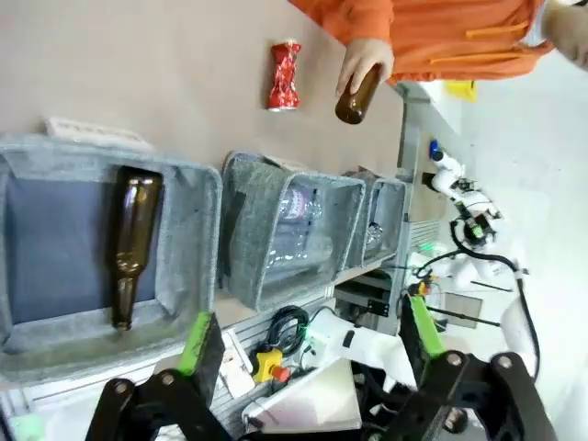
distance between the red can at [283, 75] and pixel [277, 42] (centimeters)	8
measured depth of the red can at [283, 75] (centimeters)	51
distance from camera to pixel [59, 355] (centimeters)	28
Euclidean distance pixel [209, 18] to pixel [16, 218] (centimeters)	36
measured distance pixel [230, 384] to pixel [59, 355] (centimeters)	45
